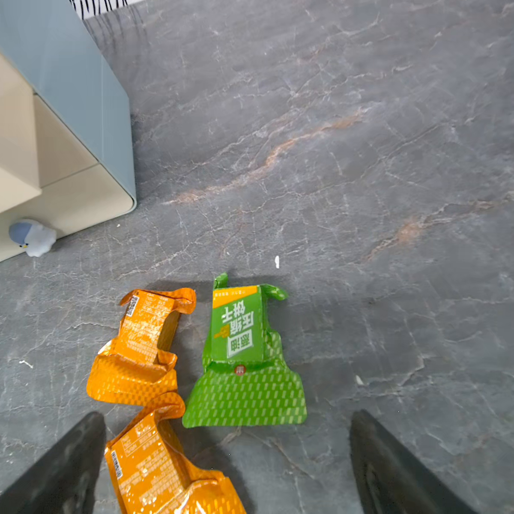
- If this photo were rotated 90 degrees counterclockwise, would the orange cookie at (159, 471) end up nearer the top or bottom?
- Bottom.
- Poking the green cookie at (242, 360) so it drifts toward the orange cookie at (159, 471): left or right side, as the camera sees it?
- Right.
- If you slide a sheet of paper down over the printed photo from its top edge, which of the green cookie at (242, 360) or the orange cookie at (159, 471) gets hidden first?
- The green cookie.
